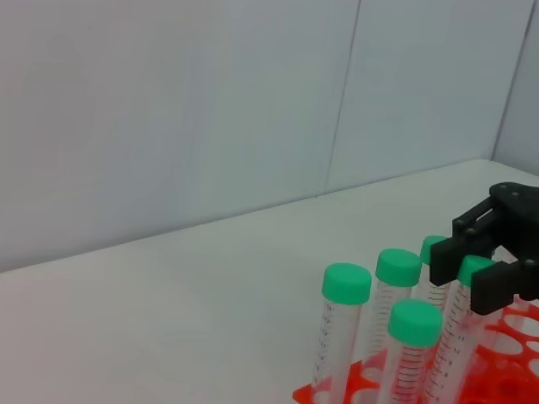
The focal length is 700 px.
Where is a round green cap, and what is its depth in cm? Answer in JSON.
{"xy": [415, 322], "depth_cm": 27.6}
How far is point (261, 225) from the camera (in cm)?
64.7
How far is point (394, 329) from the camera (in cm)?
28.1
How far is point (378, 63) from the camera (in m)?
0.74
